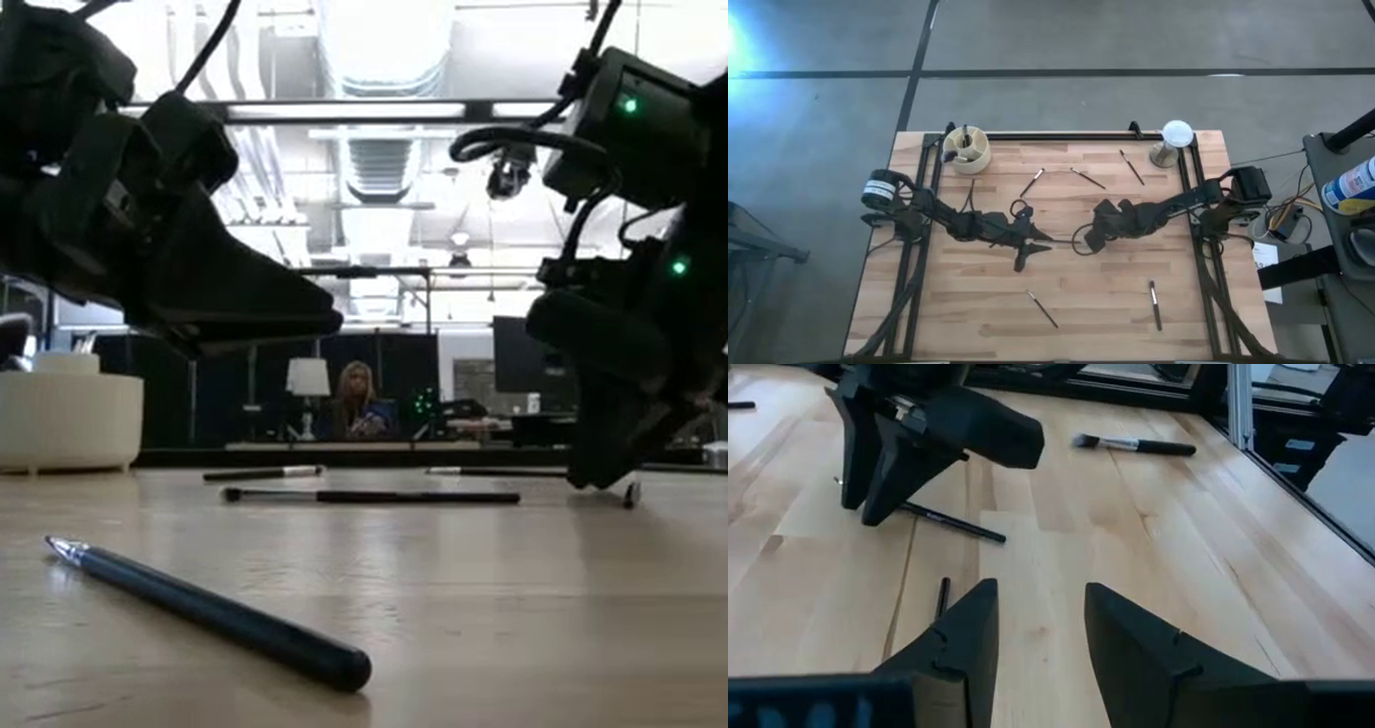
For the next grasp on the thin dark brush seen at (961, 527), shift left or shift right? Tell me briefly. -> It's left for the thin dark brush seen at (961, 527).
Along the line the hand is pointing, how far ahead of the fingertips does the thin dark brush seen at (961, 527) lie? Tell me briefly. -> About 161 millimetres, forward only.
